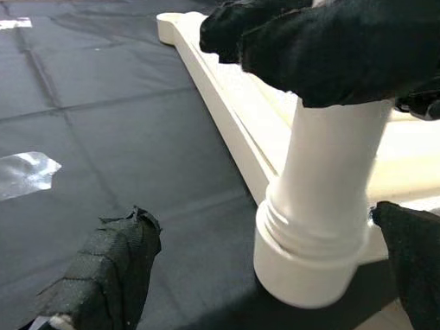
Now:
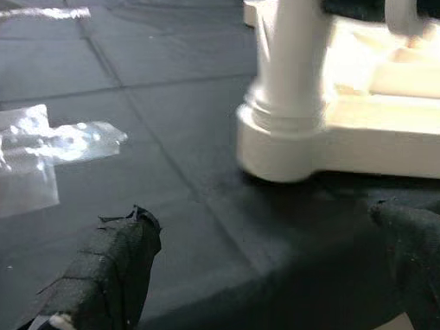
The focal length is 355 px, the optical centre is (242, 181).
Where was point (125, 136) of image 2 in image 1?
[59, 166]
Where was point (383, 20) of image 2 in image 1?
moved
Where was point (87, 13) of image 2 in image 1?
[28, 24]
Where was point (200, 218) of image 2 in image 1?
hidden
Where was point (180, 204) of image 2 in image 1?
hidden
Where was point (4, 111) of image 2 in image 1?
out of view
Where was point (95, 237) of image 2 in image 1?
on the gripper
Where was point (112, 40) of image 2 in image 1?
[55, 54]
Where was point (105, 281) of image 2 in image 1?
on the gripper
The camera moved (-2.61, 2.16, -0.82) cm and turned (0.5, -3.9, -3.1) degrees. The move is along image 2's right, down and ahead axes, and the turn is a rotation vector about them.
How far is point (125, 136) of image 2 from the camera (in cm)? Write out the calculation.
Same point in image 1: (59, 166)
Lens distortion: small
Corrected for the turn = (59, 166) rotated by (-0.5, 3.9, 3.1) degrees = (90, 161)
Disparity in x = 90 - 125 = -35 px
Pixels from centre = 90 - 242 = -152 px
Depth = (focal length * move right - pixels from centre * move ahead) / disparity = (355 * (-2.61) - (-152) * (-0.82)) / (-35) = (-926.55 - 124.64) / (-35) = -1051.19 / (-35) = 30.0 cm
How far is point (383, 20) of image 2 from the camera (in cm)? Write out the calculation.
Same point in image 1: it moved, so can't triangulate
Depth ≈ 18.4 cm
